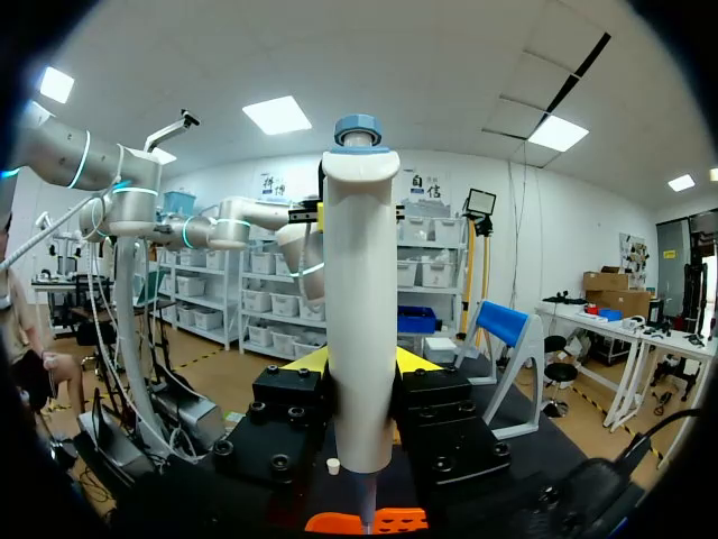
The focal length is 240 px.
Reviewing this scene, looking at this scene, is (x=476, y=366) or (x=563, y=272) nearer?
(x=476, y=366)

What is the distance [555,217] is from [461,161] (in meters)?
1.56

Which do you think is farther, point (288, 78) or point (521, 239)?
point (521, 239)

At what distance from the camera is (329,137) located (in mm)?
2571

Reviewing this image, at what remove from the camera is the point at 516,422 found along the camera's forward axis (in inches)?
14.46

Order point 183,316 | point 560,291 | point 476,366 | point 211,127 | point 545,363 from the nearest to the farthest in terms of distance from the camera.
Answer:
point 476,366 → point 545,363 → point 211,127 → point 560,291 → point 183,316

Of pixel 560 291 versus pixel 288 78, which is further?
pixel 560 291

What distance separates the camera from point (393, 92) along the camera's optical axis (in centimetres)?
169.0

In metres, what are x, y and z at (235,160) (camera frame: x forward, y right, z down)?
(3.071, -2.022, -1.605)

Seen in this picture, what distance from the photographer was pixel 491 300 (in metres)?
2.50

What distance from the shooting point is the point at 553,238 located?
2.42 meters

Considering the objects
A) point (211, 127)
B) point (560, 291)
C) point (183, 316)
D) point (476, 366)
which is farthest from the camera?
point (183, 316)

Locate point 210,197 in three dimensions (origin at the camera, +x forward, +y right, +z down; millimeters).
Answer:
(3155, -2491, -1059)

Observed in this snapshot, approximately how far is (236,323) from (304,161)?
2344 millimetres

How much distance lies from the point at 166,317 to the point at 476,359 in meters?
4.06

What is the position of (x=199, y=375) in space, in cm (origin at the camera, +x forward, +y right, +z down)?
(162.9, -154.2, 105.8)

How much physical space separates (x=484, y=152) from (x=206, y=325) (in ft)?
13.95

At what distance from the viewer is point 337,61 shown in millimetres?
1317

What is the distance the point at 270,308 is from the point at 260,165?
2.06m

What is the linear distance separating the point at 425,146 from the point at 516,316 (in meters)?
2.75

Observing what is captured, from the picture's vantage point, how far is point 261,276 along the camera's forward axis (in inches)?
92.96

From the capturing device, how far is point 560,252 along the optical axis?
2.39m

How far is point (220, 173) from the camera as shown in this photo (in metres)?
3.15
